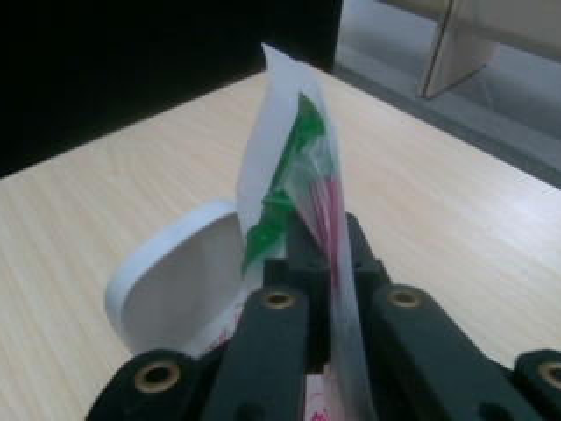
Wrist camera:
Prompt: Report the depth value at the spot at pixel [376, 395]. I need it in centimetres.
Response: About 6.8 cm from the camera.

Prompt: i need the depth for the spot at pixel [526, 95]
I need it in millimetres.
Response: Somewhere near 1812 mm.

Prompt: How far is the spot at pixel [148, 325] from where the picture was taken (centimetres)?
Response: I'd say 15.2 cm.

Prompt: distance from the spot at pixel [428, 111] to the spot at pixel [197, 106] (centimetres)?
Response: About 145.6 cm apart.

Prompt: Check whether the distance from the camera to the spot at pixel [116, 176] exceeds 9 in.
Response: yep

